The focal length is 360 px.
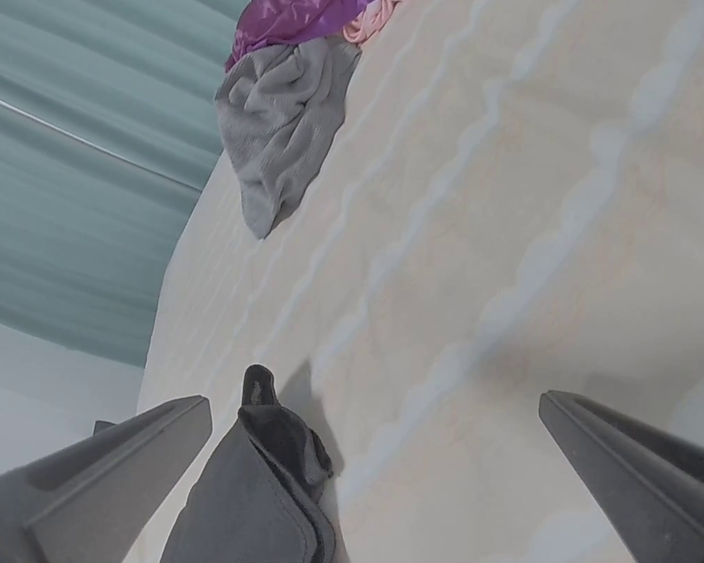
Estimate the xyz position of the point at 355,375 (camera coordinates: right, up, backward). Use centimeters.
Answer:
(0.2, -5.3, -20.4)

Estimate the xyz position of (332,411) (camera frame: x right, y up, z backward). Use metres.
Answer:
(-0.012, -0.076, -0.211)

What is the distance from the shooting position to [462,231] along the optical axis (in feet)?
0.541

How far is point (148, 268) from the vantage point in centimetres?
191.1

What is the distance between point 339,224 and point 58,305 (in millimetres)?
2506

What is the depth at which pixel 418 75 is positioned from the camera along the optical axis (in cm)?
23.7

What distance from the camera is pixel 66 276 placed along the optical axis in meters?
1.819

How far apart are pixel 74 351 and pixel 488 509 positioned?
2.959 metres

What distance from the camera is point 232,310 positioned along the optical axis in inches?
17.29

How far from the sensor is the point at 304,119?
320 millimetres

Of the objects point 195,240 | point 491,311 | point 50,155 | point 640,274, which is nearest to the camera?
point 640,274

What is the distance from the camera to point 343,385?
21.0 cm

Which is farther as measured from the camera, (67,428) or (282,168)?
(67,428)

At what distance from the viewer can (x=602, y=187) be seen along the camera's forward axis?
110 millimetres

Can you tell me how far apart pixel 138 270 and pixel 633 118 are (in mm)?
2236

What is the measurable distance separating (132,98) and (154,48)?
24.2cm

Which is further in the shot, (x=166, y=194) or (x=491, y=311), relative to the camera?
(x=166, y=194)

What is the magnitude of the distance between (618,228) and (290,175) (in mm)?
283

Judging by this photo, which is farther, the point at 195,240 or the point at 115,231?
the point at 115,231

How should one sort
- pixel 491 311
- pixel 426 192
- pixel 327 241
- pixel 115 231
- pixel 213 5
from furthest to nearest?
pixel 115 231
pixel 213 5
pixel 327 241
pixel 426 192
pixel 491 311

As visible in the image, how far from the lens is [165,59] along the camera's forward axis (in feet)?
3.988

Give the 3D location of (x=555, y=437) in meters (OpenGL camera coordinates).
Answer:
(0.054, -0.043, -0.087)

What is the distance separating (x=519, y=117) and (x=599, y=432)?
140 millimetres
